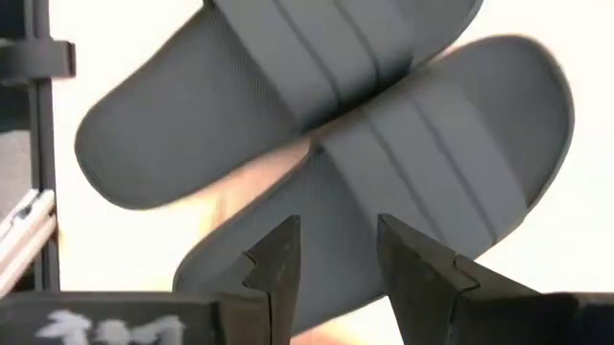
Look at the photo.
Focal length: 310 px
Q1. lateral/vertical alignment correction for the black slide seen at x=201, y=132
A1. 2.8 inches left, 0.6 inches up.

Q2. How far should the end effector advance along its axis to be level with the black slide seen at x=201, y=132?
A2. Approx. 3.1 inches.

